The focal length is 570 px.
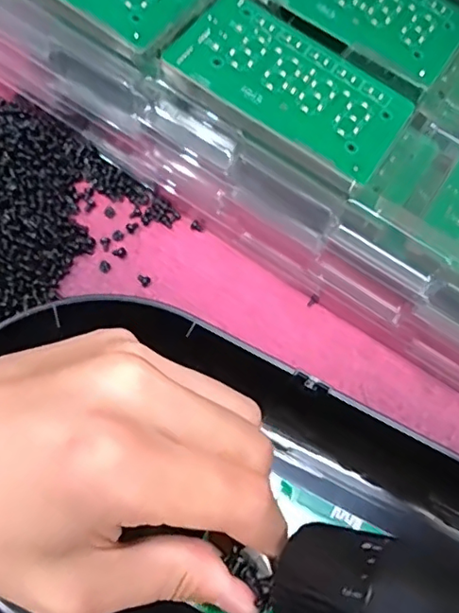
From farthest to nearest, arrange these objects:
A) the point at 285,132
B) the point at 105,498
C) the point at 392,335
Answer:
the point at 392,335 > the point at 285,132 > the point at 105,498

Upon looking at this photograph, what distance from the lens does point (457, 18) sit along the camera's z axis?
289 mm

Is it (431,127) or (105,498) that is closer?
(105,498)

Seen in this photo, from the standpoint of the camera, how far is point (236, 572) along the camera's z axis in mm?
175

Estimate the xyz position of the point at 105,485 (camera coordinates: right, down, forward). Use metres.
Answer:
(-0.030, 0.043, 0.138)

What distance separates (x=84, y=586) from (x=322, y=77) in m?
0.229

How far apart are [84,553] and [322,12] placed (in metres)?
0.260

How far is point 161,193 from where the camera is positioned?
0.297m

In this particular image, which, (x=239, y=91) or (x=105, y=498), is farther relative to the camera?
(x=239, y=91)

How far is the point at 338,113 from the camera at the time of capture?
0.851 ft

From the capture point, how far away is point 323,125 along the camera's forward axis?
0.255 m

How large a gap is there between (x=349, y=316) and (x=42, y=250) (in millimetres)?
151

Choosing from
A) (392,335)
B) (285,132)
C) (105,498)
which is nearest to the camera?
(105,498)

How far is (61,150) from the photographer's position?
0.293 metres

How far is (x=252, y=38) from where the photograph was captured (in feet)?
0.878

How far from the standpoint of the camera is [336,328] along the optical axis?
0.916 ft

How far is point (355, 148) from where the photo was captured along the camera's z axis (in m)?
0.253

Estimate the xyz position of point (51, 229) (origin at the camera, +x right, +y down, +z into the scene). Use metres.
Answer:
(-0.085, -0.037, 0.278)

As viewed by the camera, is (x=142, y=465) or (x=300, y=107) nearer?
(x=142, y=465)

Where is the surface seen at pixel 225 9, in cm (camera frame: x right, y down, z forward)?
(-0.2, -13.9, 27.1)

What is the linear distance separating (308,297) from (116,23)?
0.155 m

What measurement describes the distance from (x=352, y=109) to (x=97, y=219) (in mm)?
134

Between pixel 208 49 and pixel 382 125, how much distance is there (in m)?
0.087
